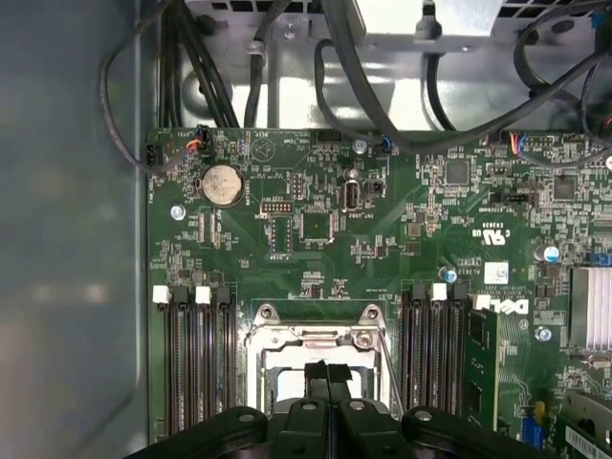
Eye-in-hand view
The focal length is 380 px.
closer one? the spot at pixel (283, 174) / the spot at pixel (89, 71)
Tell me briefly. Going with the spot at pixel (89, 71).
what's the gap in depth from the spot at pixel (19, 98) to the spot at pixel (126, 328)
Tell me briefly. Estimated 2.9 inches.
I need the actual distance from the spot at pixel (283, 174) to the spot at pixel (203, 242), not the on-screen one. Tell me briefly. Straight line: 2.2 inches.
